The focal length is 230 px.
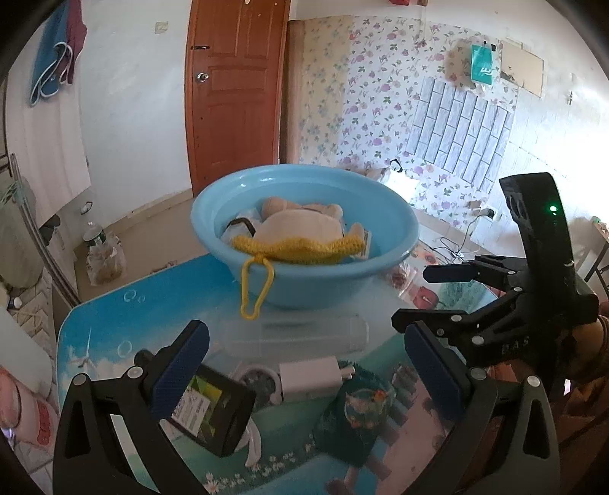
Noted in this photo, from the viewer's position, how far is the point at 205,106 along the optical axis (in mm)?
1244

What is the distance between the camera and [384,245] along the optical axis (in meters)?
0.27

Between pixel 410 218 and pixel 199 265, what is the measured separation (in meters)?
0.27

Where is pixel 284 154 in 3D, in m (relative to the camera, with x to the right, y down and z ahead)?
(-0.191, -0.904, 1.979)

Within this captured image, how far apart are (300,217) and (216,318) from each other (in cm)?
14.0

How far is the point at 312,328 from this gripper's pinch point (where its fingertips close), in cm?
10.6

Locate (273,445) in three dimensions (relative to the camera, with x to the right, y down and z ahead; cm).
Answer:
(-2.4, 14.7, 13.4)

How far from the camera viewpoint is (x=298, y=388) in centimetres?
14.5

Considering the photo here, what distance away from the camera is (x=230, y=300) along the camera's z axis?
0.25m

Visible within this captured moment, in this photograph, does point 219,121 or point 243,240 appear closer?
point 243,240

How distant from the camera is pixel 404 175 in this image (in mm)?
1296

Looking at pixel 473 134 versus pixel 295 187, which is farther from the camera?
pixel 473 134

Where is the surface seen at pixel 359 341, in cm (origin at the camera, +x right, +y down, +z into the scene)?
(5.4, 8.7, 22.0)

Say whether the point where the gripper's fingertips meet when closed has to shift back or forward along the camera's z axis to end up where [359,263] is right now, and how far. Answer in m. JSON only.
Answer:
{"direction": "forward", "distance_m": 0.036}

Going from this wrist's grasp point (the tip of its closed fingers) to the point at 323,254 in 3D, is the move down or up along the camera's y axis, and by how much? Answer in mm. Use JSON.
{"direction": "up", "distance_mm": 35}

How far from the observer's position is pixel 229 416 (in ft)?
0.39

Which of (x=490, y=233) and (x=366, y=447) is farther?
(x=490, y=233)

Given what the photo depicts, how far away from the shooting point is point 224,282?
0.27 m

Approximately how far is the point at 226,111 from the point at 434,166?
4.923ft

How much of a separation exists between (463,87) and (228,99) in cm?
158.0

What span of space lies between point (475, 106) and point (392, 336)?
152.5cm

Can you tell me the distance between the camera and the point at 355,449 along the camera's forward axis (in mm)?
132

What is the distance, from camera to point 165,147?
1.20 metres

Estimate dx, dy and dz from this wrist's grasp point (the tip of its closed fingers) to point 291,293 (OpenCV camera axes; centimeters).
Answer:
(-1.2, -0.2, 6.7)

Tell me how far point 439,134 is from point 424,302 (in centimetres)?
142.7

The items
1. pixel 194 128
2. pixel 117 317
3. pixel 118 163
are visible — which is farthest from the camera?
pixel 194 128

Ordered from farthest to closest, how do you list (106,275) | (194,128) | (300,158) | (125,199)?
(300,158) → (194,128) → (125,199) → (106,275)
